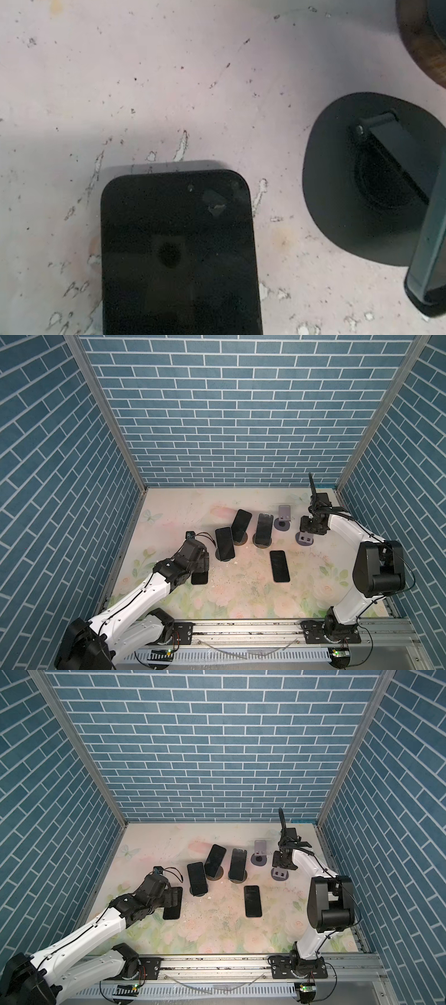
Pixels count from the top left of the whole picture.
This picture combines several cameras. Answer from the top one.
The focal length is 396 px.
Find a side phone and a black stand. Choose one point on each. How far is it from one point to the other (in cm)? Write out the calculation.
Side phone: at (181, 320), depth ≈ 18.0 cm
Black stand: at (334, 172), depth ≈ 20.5 cm
Difference across the image ≈ 10.0 cm
Depth difference = 20.5 − 18.0 = 2.5 cm
Distance = √(difference across the image² + depth difference²) = √(10.0² + 2.5²) = 10.3 cm
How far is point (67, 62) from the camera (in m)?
0.212
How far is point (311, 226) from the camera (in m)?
0.200
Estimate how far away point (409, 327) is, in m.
0.192
